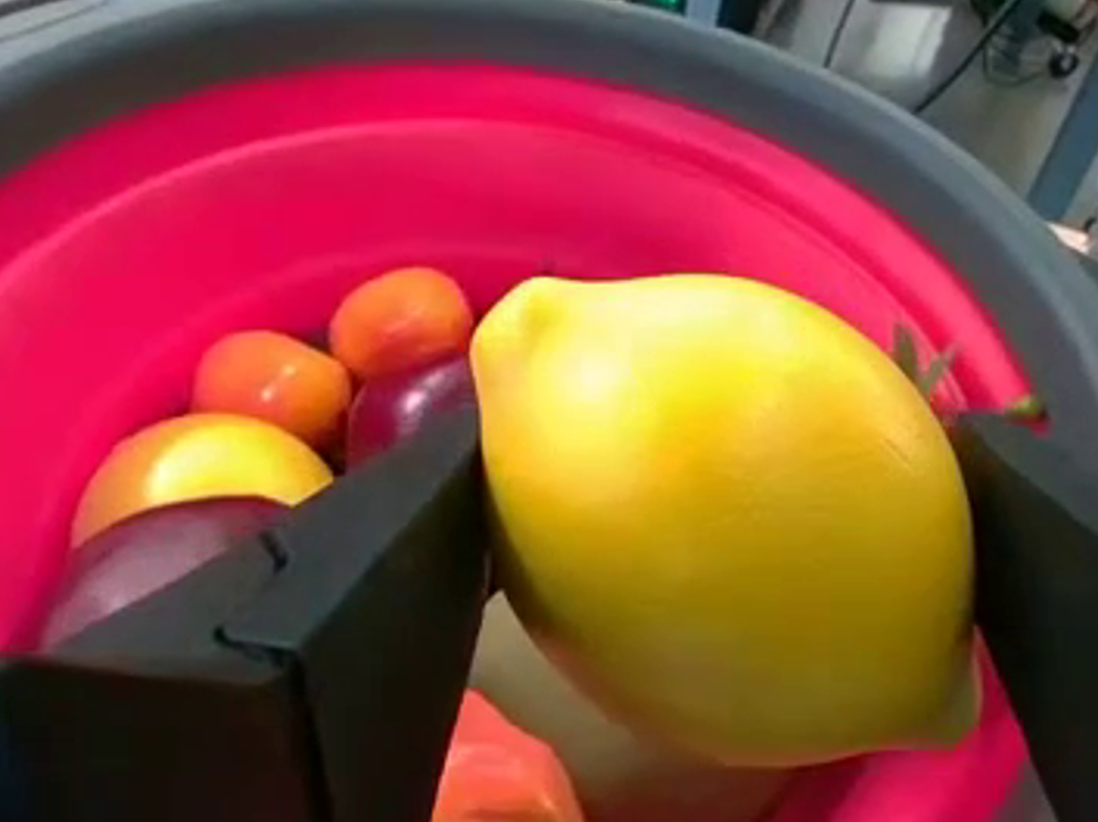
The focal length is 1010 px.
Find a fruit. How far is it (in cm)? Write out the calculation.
Position in the image: (726, 481)
Edges: (717, 277), (729, 765)
Span in the image = sqrt((729 - 717)^2 + (765 - 277)^2) = 488 px
True span: about 4.3 cm
Depth = focal length * true span / span in the image = 1010 * 4.3 / 488 = 8.9 cm
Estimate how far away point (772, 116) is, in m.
0.208
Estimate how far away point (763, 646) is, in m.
0.084
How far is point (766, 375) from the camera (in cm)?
8.8
